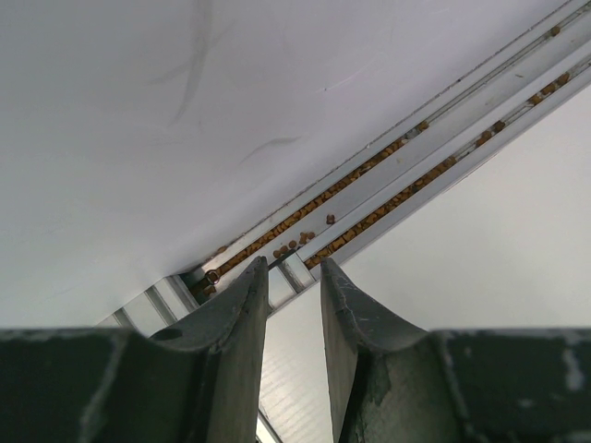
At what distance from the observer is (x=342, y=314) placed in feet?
0.29

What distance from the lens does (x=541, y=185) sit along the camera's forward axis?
0.905 ft

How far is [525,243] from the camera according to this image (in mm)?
273

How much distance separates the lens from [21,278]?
0.426 feet

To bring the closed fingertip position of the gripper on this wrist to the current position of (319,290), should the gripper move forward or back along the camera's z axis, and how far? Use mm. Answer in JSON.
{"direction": "forward", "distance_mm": 124}

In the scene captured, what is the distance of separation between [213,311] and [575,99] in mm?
327

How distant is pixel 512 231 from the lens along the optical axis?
27.4 cm

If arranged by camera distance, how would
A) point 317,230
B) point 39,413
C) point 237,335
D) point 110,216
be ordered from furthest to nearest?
point 317,230 → point 110,216 → point 237,335 → point 39,413

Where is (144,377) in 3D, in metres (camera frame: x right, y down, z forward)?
(-0.016, 0.017, 0.038)

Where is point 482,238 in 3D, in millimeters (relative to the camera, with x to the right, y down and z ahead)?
(141, 13, 274)

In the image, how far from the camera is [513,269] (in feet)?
0.89

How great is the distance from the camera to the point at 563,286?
27.0cm

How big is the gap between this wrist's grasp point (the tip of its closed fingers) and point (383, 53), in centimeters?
9.8

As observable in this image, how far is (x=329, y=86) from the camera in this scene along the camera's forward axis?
145 millimetres

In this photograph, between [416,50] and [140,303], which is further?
[140,303]

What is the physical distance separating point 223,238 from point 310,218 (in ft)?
0.26

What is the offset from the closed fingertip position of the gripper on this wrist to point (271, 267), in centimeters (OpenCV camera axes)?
(-2.0, 1.9, 14.9)

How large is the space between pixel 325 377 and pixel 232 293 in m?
0.20

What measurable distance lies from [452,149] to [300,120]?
0.625 ft

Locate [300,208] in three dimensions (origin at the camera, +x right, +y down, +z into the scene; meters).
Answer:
(0.002, -0.013, 0.324)

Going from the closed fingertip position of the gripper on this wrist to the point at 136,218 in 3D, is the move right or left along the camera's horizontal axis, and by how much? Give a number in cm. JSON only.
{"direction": "left", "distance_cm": 6.5}

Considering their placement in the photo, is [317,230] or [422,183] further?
[317,230]

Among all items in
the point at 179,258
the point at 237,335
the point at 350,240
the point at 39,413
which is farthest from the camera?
the point at 350,240

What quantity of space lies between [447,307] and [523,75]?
8.93 inches

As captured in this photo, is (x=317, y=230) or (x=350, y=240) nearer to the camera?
(x=350, y=240)

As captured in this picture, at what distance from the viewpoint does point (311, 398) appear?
0.878ft

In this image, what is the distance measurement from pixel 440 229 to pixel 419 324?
7.4cm
